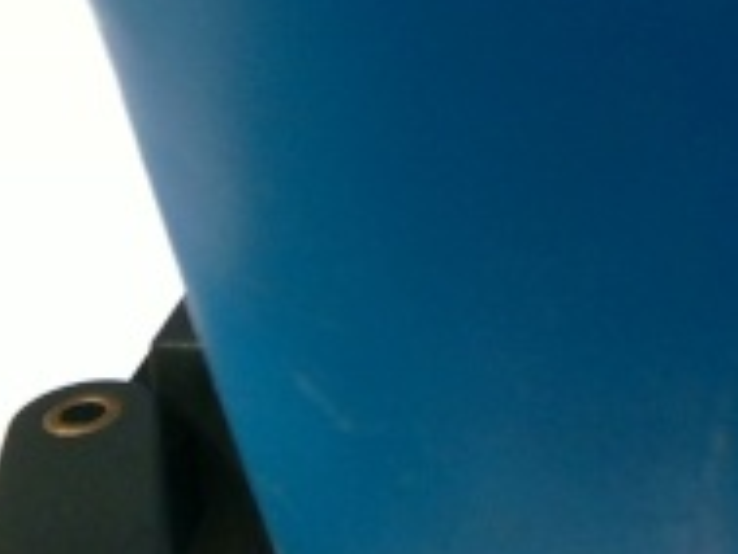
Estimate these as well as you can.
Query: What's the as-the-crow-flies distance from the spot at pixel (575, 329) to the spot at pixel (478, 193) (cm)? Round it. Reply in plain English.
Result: approx 1 cm
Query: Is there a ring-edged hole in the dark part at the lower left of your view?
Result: Yes, the dark part has a hole with a ring around it.
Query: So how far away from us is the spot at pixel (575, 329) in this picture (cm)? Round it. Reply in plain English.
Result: 5 cm.
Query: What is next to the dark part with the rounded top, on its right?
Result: A large, smooth blue surface
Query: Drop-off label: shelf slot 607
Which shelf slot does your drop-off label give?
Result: The label gives shelf slot 607.
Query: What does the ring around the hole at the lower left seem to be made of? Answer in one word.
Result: Metal
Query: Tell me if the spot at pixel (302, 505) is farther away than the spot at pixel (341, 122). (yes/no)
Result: yes
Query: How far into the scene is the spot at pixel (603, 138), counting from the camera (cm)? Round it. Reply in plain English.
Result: Approximately 4 cm.
